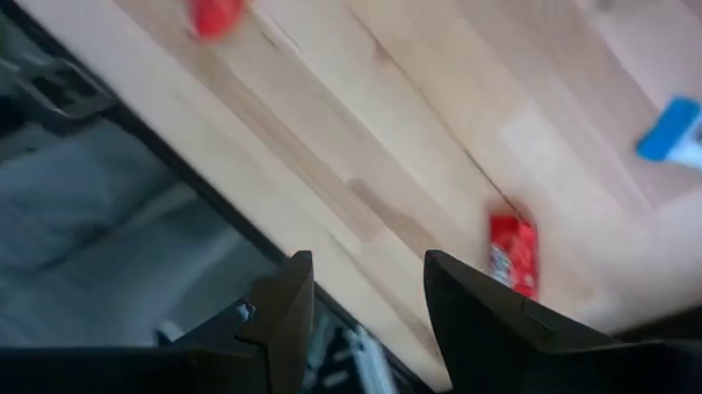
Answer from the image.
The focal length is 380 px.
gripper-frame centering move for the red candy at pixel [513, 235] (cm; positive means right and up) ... 10.4, -5.1
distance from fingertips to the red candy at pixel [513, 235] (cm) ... 17.6
